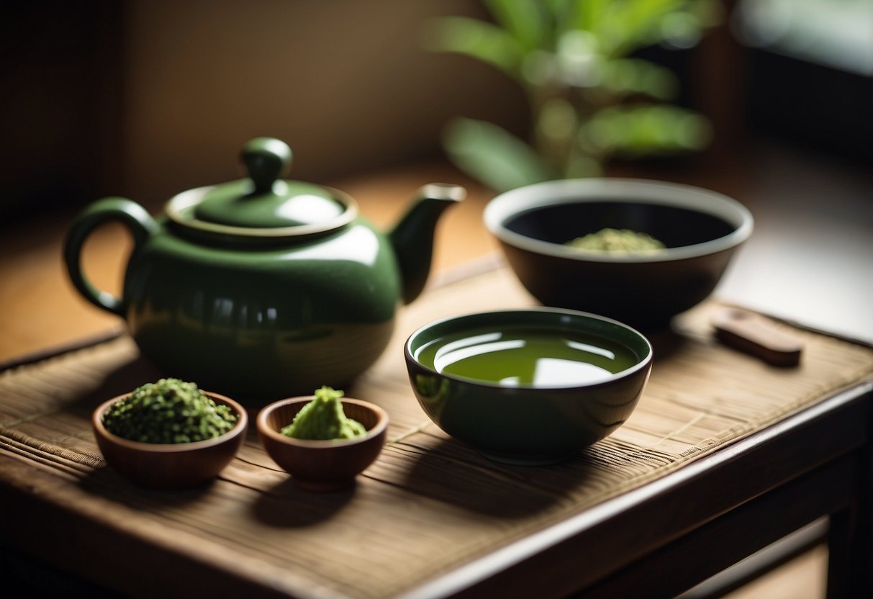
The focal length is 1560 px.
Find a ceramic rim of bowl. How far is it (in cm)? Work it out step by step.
Position in the image: (624, 196)
Edges: (486, 209), (753, 220)
Span in pixels = sqrt((753 - 486)^2 + (220 - 209)^2) = 267 px
Real span: about 15.1 cm
Depth = focal length * real span / span in pixels = 1560 * 15.1 / 267 = 88.2 cm
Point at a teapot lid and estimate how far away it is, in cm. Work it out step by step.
Position in the image: (263, 200)
Edges: (168, 204), (353, 200)
Span in pixels = sqrt((353 - 168)^2 + (204 - 200)^2) = 185 px
Real span: about 9.1 cm
Depth = focal length * real span / span in pixels = 1560 * 9.1 / 185 = 76.7 cm
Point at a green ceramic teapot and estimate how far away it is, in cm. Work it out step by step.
Position in the image: (263, 278)
Edges: (75, 284), (427, 271)
Span in pixels = sqrt((427 - 75)^2 + (284 - 271)^2) = 352 px
Real span: about 16.9 cm
Depth = focal length * real span / span in pixels = 1560 * 16.9 / 352 = 74.9 cm
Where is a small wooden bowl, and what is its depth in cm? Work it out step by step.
Position in the image: (169, 454)
Edges: (103, 456), (239, 447)
Span in pixels = sqrt((239 - 103)^2 + (456 - 447)^2) = 136 px
Real span: about 5.7 cm
Depth = focal length * real span / span in pixels = 1560 * 5.7 / 136 = 65.4 cm
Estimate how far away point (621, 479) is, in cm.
67.8
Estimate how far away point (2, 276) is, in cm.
108.9
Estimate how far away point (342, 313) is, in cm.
74.1
